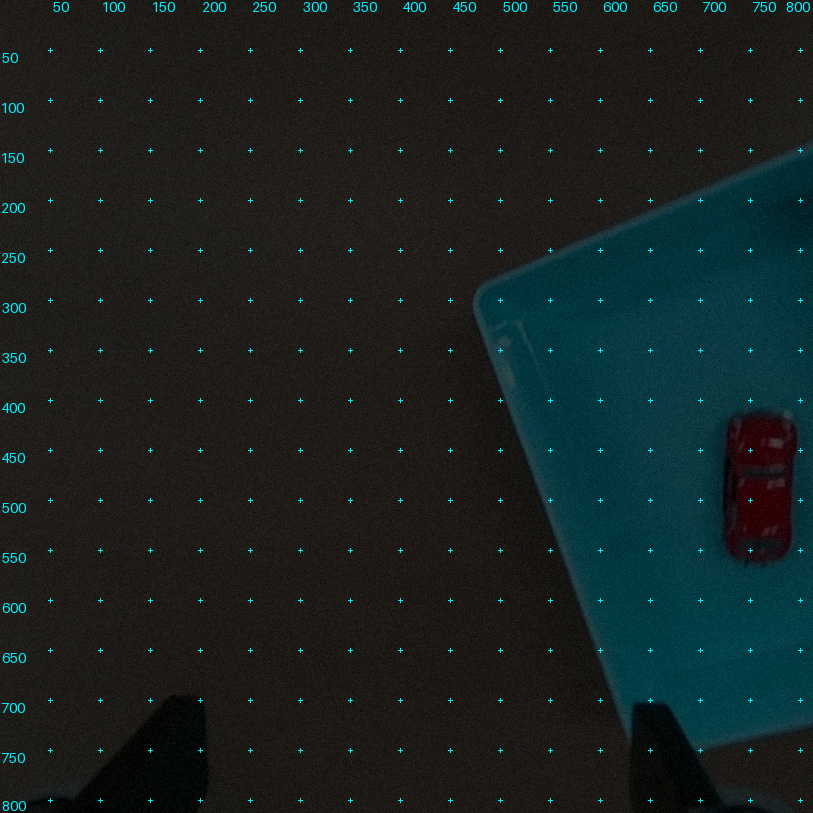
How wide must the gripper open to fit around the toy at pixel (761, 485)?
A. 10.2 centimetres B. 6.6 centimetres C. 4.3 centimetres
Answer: C
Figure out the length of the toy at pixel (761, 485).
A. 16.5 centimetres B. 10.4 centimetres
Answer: B
